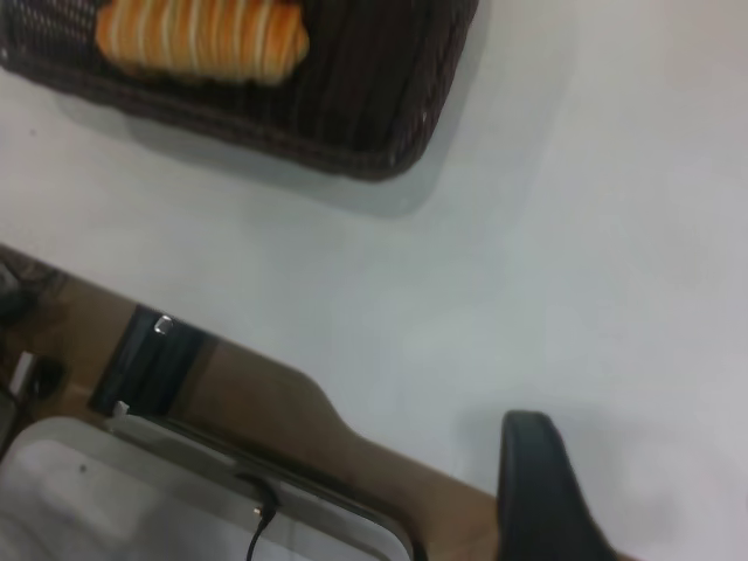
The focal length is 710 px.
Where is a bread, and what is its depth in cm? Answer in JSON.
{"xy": [219, 40], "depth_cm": 48.5}
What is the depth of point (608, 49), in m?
0.51
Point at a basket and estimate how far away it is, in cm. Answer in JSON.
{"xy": [357, 110], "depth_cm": 52.1}
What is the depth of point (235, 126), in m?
0.43
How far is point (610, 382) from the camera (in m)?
0.48
